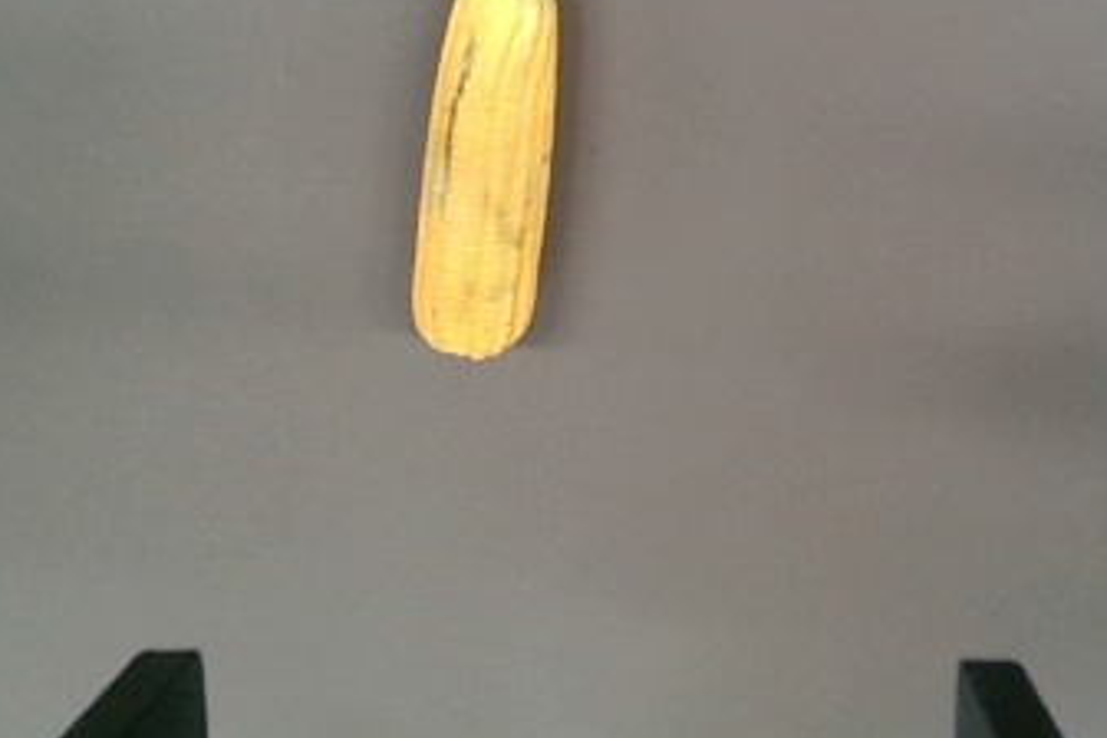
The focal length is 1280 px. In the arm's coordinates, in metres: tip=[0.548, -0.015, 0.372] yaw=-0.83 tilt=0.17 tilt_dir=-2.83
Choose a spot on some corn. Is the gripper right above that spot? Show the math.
Corn: at (495, 80)
Going straight down, the gripper lands at: (705, 128)
Error right in the picture ≈ -0.077 m
Error up in the picture ≈ 0.027 m
Picture right, in the arm's axes = (cos(yaw), sin(yaw)) = (cos(-0.83), sin(-0.83)) = (0.675, -0.738)
Picture up, in the arm's axes = (-sin(yaw), cos(yaw)) = (0.738, 0.675)
Move = error right × picture right + error up × picture up = -0.077 × (0.675, -0.738) + 0.027 × (0.738, 0.675) = (-0.032, 0.075) m
Target = tip + move = (0.548, -0.015) + (-0.032, 0.075) = (0.516, 0.060) m
Length of the move = √((-0.032)² + 0.075²) = 0.082 m
Lined up (within 0.02 m)? 0.082 ≥ 0.02, so no
